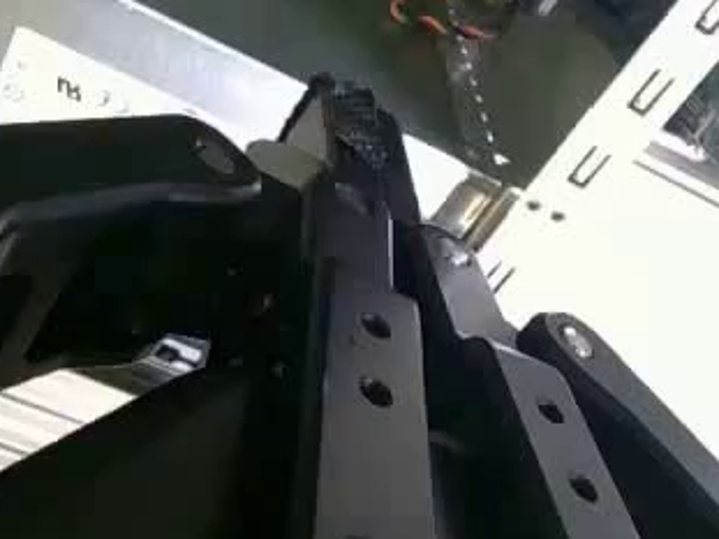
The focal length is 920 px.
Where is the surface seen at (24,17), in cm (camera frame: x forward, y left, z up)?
(20.1, 7.7, 5.8)

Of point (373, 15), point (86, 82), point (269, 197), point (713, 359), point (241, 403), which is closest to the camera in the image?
point (241, 403)

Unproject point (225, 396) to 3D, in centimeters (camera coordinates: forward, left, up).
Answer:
(8.5, 1.2, -1.2)

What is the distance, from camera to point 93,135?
0.099 metres

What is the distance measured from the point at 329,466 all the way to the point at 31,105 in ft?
0.564

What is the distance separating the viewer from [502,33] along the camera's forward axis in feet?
0.936

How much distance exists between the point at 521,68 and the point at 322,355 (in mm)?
191

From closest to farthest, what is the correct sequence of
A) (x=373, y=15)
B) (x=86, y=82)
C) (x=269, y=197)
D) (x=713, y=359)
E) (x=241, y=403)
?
1. (x=241, y=403)
2. (x=269, y=197)
3. (x=86, y=82)
4. (x=373, y=15)
5. (x=713, y=359)

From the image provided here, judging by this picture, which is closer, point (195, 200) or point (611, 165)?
point (195, 200)

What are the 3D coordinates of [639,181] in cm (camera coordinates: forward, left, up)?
(41.6, -12.6, 4.0)

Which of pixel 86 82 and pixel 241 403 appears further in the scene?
pixel 86 82

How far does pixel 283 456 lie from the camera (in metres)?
0.075

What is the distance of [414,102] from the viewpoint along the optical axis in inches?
9.43

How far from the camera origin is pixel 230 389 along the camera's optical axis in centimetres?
8.6

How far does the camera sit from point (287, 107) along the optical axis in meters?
0.218

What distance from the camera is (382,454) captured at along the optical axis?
76mm

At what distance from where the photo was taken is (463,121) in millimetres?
249

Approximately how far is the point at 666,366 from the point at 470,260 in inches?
15.43

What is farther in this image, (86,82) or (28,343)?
(86,82)

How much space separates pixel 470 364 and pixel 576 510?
0.025m

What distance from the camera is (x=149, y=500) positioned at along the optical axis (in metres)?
0.071

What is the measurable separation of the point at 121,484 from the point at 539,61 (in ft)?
0.666

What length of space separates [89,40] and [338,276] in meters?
0.134
